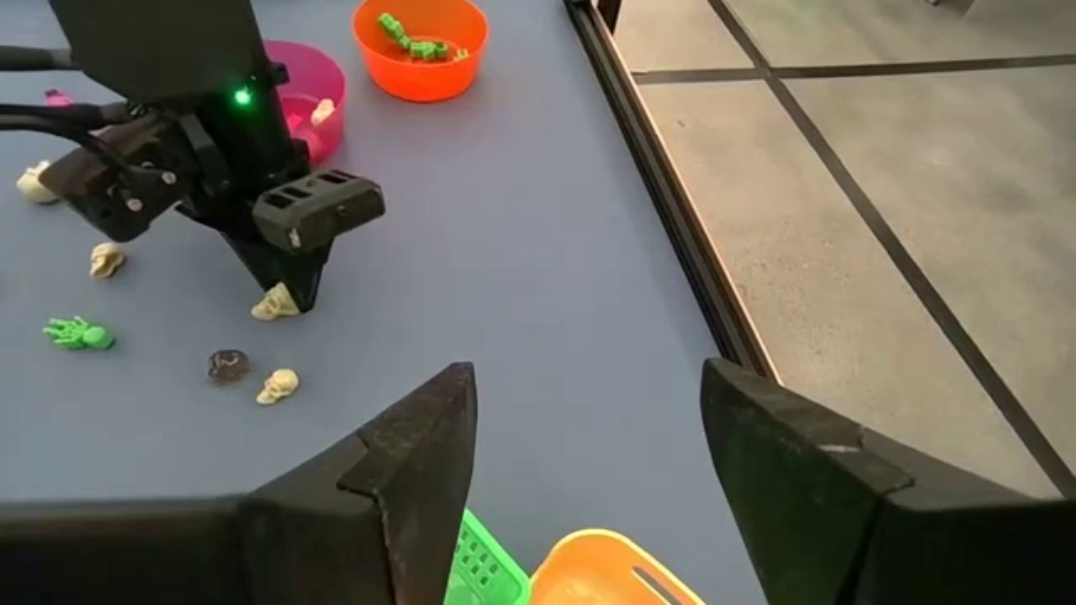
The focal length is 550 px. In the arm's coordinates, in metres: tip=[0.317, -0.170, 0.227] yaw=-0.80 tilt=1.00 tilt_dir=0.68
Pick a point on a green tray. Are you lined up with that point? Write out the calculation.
Green tray: at (488, 580)
Going straight down, the gripper lands at: (505, 563)
Error right in the picture ≈ -0.005 m
Error up in the picture ≈ -0.002 m
Picture right, in the arm's axes = (cos(yaw), sin(yaw)) = (cos(-0.80), sin(-0.80)) = (0.697, -0.717)
Picture up, in the arm's axes = (-sin(yaw), cos(yaw)) = (0.717, 0.697)
Move = error right * picture right + error up * picture up = -0.005 * (0.697, -0.717) + (-0.002) * (0.717, 0.697) = (-0.005, 0.002) m
Goal = tip + move = (0.317, -0.170) + (-0.005, 0.002) = (0.312, -0.168) m
Distance to move = sqrt((-0.005)^2 + 0.002^2) = 0.005 m
Lined up (within 0.02 m)? 0.005 < 0.02, so yes
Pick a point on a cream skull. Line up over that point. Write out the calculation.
Cream skull: at (281, 384)
Going straight down, the gripper lands at: (505, 563)
Error right in the picture ≈ -0.132 m
Error up in the picture ≈ 0.100 m
Picture right, in the arm's axes = (cos(yaw), sin(yaw)) = (cos(-0.80), sin(-0.80)) = (0.697, -0.717)
Picture up, in the arm's axes = (-sin(yaw), cos(yaw)) = (0.717, 0.697)
Move = error right * picture right + error up * picture up = -0.132 * (0.697, -0.717) + 0.100 * (0.717, 0.697) = (-0.020, 0.164) m
Goal = tip + move = (0.317, -0.170) + (-0.020, 0.164) = (0.297, -0.006) m
Distance to move = sqrt((-0.020)^2 + 0.164^2) = 0.165 m
Lined up already (within 0.02 m)? 0.165 >= 0.02, so no
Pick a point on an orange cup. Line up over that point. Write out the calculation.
Orange cup: at (431, 78)
Going straight down, the gripper lands at: (505, 563)
Error right in the picture ≈ -0.076 m
Error up in the picture ≈ 0.372 m
Picture right, in the arm's axes = (cos(yaw), sin(yaw)) = (cos(-0.80), sin(-0.80)) = (0.697, -0.717)
Picture up, in the arm's axes = (-sin(yaw), cos(yaw)) = (0.717, 0.697)
Move = error right * picture right + error up * picture up = -0.076 * (0.697, -0.717) + 0.372 * (0.717, 0.697) = (0.214, 0.314) m
Goal = tip + move = (0.317, -0.170) + (0.214, 0.314) = (0.531, 0.144) m
Distance to move = sqrt(0.214^2 + 0.314^2) = 0.380 m
Lined up already (within 0.02 m)? 0.380 >= 0.02, so no
